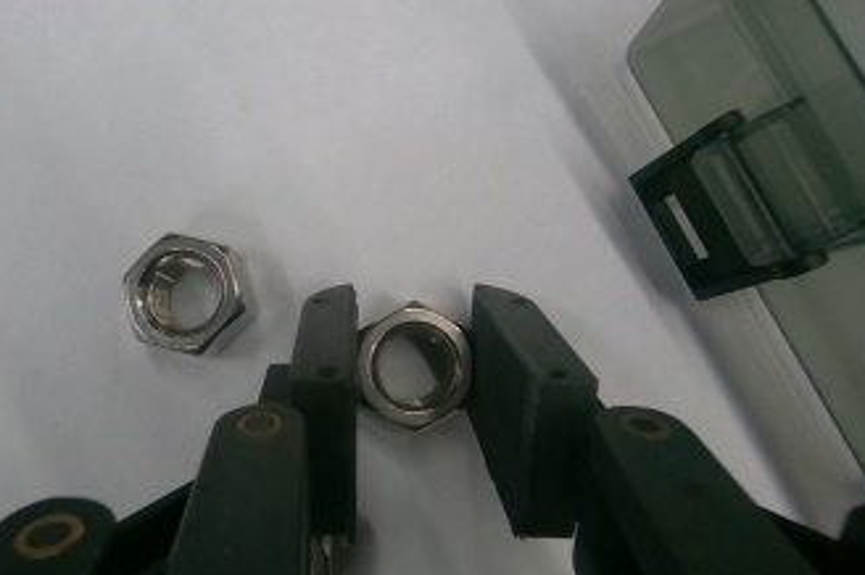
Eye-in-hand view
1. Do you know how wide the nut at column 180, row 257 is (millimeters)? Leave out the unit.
22
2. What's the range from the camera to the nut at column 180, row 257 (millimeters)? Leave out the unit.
104
